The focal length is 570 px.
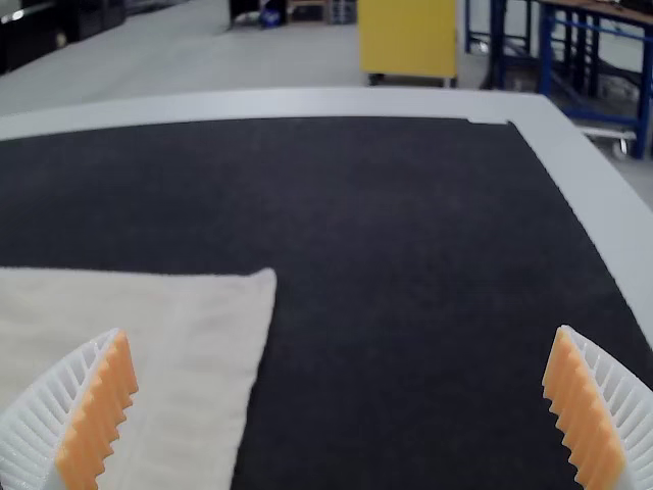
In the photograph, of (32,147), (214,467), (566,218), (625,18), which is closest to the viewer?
(214,467)

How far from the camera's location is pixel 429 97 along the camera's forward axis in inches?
40.02

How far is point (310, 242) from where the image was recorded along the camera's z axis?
0.542 meters

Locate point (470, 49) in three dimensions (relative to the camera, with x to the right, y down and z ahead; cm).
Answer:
(131.8, -200.5, 495.4)

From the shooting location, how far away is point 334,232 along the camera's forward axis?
22.00 inches

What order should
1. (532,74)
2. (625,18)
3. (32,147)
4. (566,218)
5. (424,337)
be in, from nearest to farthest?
(424,337) < (566,218) < (32,147) < (625,18) < (532,74)

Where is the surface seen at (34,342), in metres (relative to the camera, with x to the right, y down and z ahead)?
(-0.249, 0.071, 0.399)

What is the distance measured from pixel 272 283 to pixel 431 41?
337.5cm

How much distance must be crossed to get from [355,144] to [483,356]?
46.1cm

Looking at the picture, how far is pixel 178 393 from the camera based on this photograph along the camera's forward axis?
0.359m

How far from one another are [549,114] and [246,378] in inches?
31.59

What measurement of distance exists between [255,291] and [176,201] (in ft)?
0.745

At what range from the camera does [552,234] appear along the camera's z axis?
1.795 feet

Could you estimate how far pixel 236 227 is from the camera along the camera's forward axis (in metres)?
0.575

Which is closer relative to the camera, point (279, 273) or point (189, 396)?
point (189, 396)

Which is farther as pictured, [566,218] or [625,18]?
[625,18]

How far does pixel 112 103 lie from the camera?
1.112 meters

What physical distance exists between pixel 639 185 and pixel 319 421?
2723 millimetres

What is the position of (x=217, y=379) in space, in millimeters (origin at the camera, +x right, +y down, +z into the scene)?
(-80, 84, 374)

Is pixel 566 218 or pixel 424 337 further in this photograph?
pixel 566 218

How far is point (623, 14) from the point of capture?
222.7cm

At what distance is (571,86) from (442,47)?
1069mm

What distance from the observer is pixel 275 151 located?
0.766m
